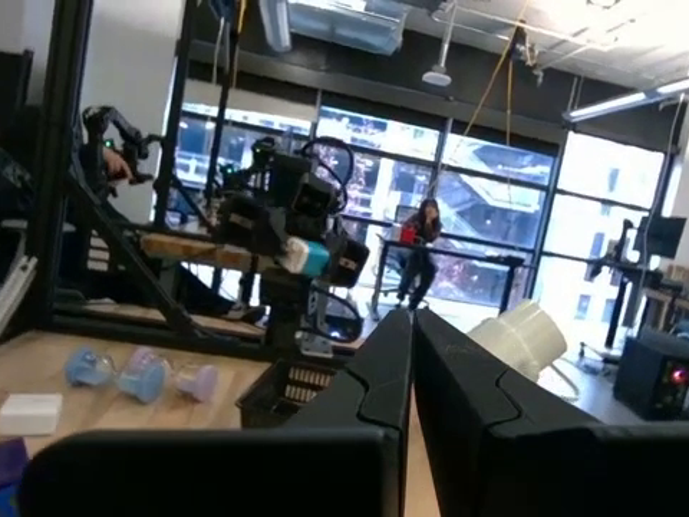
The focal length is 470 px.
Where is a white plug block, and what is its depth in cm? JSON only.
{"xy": [27, 414], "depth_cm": 43.0}
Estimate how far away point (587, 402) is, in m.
3.08
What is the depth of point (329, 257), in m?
0.57
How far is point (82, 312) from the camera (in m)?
0.72
